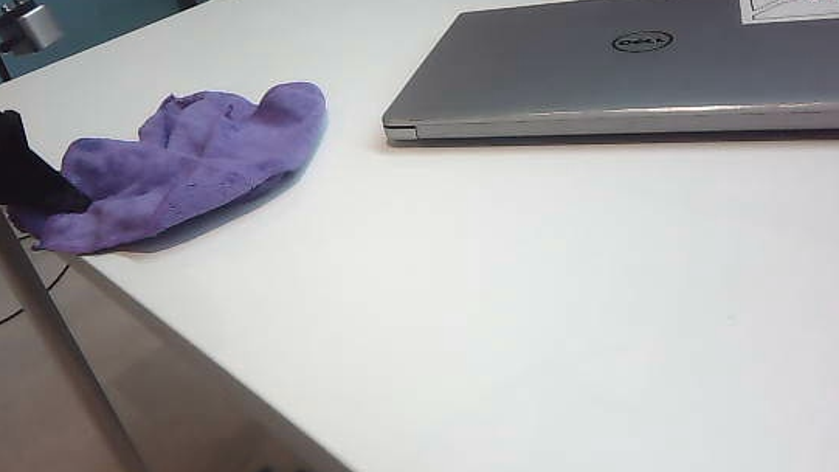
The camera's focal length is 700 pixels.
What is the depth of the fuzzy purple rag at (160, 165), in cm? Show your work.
True size ≈ 23.6 cm
Edge pixels: (21, 226), (321, 96)
Apparent size = √((321 - 21)² + (226 - 96)²) = 327 px
Distance = focal length · true size / apparent size = 700 · 23.6 / 327 = 50.5 cm
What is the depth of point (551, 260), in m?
0.350
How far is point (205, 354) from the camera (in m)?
0.344
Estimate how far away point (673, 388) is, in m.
0.268
